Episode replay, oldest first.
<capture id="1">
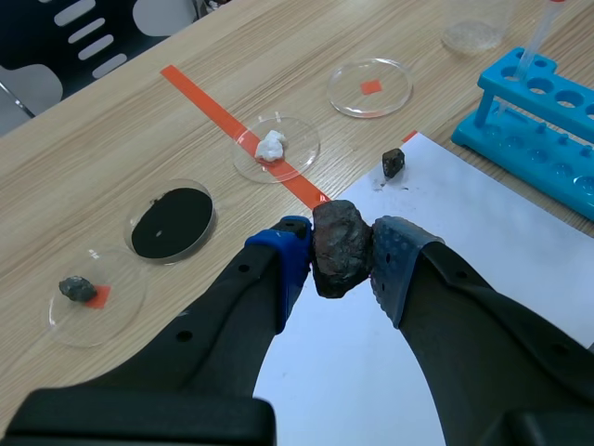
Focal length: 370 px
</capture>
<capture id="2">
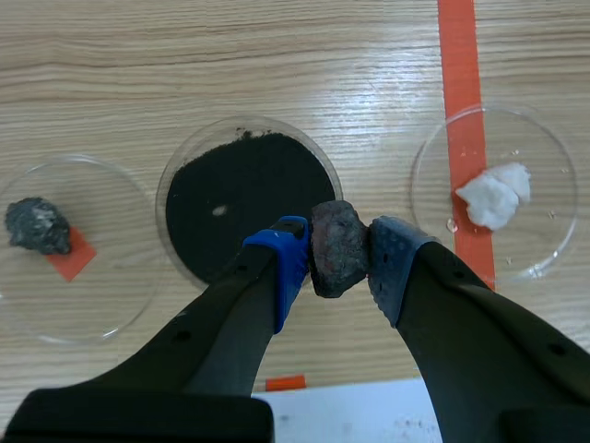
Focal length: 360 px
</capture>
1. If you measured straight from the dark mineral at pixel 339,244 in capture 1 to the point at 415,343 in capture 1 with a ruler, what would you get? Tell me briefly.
I'd say 1.7 inches.
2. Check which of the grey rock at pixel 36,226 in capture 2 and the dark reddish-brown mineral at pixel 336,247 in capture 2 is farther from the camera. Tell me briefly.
The grey rock is further away.
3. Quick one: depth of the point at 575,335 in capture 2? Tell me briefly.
Roughly 7.9 inches.
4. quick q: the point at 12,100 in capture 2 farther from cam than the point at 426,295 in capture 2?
yes
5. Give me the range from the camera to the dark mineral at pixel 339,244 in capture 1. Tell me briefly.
Its depth is about 5.3 inches.
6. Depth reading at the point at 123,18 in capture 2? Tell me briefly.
Approximately 7.6 inches.
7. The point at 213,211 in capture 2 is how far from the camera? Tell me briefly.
7.5 inches or so.
